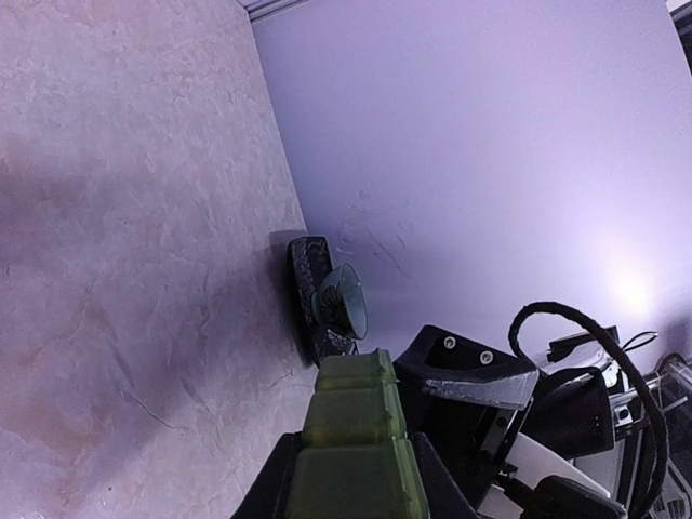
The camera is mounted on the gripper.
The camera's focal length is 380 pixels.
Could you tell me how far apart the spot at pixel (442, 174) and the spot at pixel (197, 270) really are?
The straight-line distance between the spot at pixel (442, 174) and the spot at pixel (197, 270) is 51.6 centimeters.
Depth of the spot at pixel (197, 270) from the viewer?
Relative to the camera, the spot at pixel (197, 270) sits at a depth of 33.0 centimeters.
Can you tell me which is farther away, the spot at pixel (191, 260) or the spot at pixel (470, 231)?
Out of the spot at pixel (191, 260) and the spot at pixel (470, 231), the one further from the camera is the spot at pixel (470, 231).
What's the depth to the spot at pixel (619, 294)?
Looking through the camera, the spot at pixel (619, 294) is about 67.1 centimeters away.
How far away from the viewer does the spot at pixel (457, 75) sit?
From the viewpoint of this photo, the spot at pixel (457, 75) is 65.4 centimeters away.
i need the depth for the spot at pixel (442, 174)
Measured from the camera, the spot at pixel (442, 174) is 69.9 centimeters away.
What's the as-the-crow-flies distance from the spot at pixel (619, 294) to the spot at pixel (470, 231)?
The spot at pixel (619, 294) and the spot at pixel (470, 231) sit about 36.7 centimeters from each other.
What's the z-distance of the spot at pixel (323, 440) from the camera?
The z-distance from the camera to the spot at pixel (323, 440) is 7.9 centimeters.
